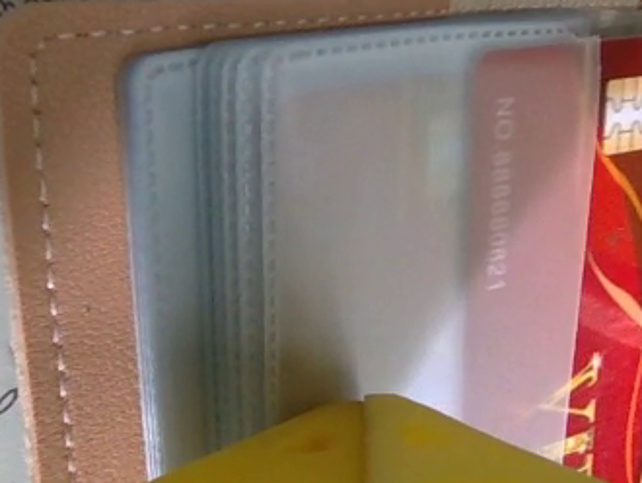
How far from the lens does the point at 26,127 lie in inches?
2.79

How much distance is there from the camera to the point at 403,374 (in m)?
0.100

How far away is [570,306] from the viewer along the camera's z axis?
4.42 inches

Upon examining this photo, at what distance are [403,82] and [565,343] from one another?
52 millimetres

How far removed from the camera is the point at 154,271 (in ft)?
0.261

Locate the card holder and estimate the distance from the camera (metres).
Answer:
(34, 256), 0.075 metres

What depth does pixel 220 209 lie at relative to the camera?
0.079m

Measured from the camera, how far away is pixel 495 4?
10.7cm

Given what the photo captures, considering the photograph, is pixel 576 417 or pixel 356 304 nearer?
pixel 356 304

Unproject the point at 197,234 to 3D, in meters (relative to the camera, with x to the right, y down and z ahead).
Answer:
(-0.013, -0.001, 0.080)

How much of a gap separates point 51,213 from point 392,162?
1.46 inches

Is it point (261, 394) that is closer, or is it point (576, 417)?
point (261, 394)

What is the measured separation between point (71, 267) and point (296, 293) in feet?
0.079

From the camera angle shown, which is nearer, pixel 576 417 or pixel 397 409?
pixel 397 409

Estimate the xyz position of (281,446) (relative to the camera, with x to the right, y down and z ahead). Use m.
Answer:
(-0.004, 0.021, 0.080)

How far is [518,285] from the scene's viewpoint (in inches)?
4.15

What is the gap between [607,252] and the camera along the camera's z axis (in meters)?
0.112
